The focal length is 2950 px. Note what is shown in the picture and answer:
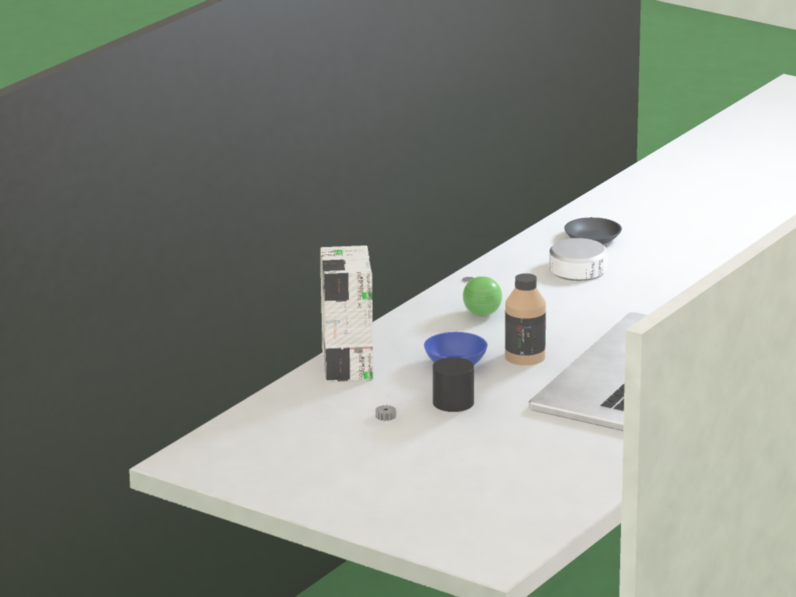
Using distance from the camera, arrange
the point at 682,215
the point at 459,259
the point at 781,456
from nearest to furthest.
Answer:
the point at 781,456 → the point at 682,215 → the point at 459,259

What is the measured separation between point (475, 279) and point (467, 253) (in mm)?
760

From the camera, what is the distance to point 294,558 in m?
4.690

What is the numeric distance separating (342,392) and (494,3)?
1.073m

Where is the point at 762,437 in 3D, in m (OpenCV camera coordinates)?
(0.437, 0.166, 3.540)

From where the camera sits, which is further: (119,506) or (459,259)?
(459,259)

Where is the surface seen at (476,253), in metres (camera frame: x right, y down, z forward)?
(0.132, -0.076, 4.950)

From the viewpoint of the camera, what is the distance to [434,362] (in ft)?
12.849

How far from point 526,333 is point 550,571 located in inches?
21.32

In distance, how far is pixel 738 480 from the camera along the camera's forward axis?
3.510m

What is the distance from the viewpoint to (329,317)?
395.2cm

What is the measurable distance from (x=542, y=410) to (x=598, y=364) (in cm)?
14.8

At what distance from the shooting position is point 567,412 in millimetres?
3878

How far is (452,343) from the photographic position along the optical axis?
4.063 m

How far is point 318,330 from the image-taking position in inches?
181.06

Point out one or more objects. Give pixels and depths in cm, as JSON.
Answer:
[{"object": "can", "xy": [577, 259], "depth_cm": 428.0}, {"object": "box", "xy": [347, 313], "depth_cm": 395.2}]

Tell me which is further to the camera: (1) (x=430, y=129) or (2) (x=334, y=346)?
(1) (x=430, y=129)

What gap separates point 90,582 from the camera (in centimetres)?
424.9
